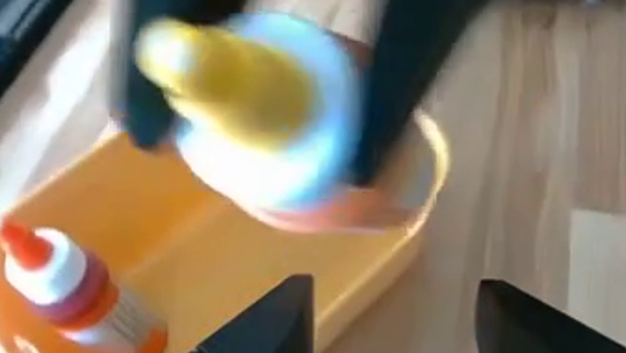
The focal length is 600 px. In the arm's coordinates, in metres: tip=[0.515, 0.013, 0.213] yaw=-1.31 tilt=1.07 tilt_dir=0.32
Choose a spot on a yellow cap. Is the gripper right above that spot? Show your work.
Yellow cap: at (233, 84)
Spot straight below the gripper: (407, 308)
Offset right in the image ≈ -0.019 m
Offset up in the image ≈ 0.001 m
Image right, in the arm's axes = (cos(yaw), sin(yaw)) = (cos(-1.31), sin(-1.31)) = (0.258, -0.966)
Image up, in the arm's axes = (-sin(yaw), cos(yaw)) = (0.966, 0.258)
Move = offset right * image right + offset up * image up = -0.019 * (0.258, -0.966) + 0.001 * (0.966, 0.258) = (-0.004, 0.019) m
Target = tip + move = (0.515, 0.013) + (-0.004, 0.019) = (0.511, 0.032) m
Length of the move = sqrt((-0.004)^2 + 0.019^2) = 0.019 m
Lined up (within 0.02 m)? 0.019 < 0.02, so yes
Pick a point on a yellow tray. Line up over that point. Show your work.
Yellow tray: at (201, 261)
Spot straight below the gripper: (407, 308)
Offset right in the image ≈ -0.120 m
Offset up in the image ≈ 0.148 m
Image right, in the arm's axes = (cos(yaw), sin(yaw)) = (cos(-1.31), sin(-1.31)) = (0.258, -0.966)
Image up, in the arm's axes = (-sin(yaw), cos(yaw)) = (0.966, 0.258)
Move = offset right * image right + offset up * image up = -0.120 * (0.258, -0.966) + 0.148 * (0.966, 0.258) = (0.112, 0.154) m
Target = tip + move = (0.515, 0.013) + (0.112, 0.154) = (0.627, 0.167) m
Length of the move = sqrt(0.112^2 + 0.154^2) = 0.190 m
Lined up to begin with (within 0.02 m)? 0.190 >= 0.02, so no
